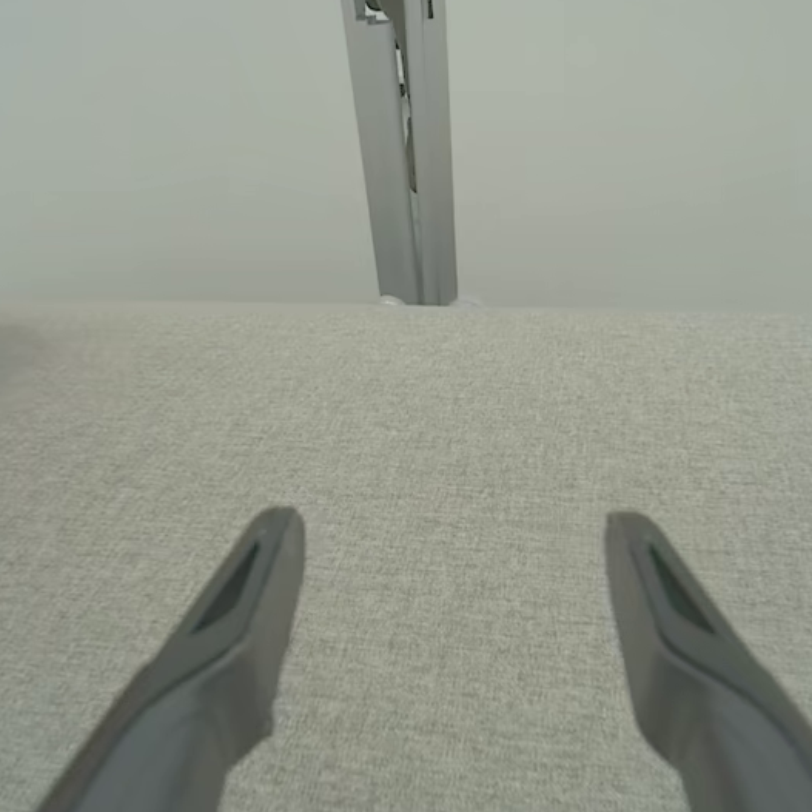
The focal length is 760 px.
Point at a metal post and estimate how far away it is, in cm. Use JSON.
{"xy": [396, 105], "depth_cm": 61.4}
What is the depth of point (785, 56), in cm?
54.2
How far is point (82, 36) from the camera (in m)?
0.62
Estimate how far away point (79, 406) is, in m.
0.32
